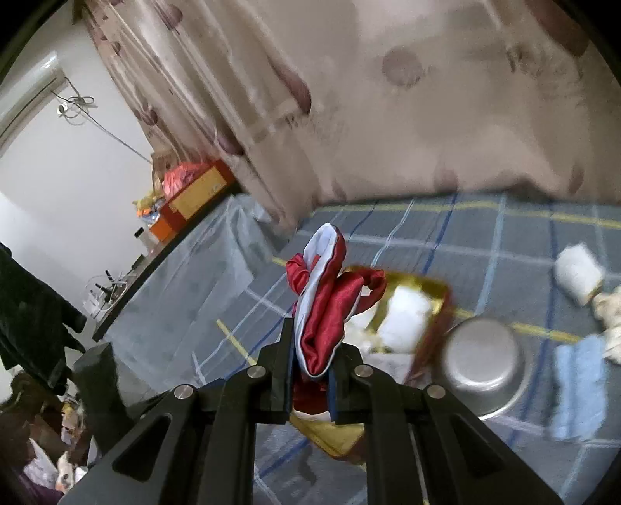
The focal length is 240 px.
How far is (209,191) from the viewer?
2.973 feet

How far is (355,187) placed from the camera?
1.832ft

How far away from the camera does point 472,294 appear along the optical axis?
0.26 meters

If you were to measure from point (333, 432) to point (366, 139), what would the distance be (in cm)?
50.1

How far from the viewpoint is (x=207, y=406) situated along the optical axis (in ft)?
0.20

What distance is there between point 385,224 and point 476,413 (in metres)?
0.40

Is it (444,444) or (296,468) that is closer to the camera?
(444,444)

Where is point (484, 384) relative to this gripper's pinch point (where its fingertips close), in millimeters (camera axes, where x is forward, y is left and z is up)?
(23, -157, -73)

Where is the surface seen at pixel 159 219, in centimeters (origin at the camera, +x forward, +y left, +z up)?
(100.6, 74.3, 22.1)

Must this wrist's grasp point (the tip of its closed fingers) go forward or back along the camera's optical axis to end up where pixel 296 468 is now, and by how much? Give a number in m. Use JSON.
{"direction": "forward", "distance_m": 0.079}

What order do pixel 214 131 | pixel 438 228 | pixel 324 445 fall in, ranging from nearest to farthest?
pixel 324 445 → pixel 438 228 → pixel 214 131

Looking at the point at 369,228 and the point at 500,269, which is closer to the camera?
the point at 500,269

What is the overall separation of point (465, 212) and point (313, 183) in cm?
46.3

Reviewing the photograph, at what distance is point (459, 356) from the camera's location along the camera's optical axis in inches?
7.40

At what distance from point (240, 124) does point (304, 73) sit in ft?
0.84

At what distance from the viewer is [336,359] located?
0.09 m

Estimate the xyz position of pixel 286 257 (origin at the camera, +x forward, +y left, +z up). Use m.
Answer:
(0.614, 0.059, 0.016)

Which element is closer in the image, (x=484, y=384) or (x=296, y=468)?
(x=484, y=384)

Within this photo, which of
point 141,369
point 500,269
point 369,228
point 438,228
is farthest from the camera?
point 141,369

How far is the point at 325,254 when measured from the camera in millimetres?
112

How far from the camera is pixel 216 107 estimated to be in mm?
563

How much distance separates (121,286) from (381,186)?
1.11 metres

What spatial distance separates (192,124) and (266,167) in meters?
0.54

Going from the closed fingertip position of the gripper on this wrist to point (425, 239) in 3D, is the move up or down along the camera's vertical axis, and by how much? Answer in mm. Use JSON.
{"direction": "up", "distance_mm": 78}

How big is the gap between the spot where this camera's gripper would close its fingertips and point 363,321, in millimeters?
185

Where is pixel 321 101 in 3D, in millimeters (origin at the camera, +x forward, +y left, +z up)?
(397, -25, 323)

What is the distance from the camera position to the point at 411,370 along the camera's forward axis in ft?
0.66
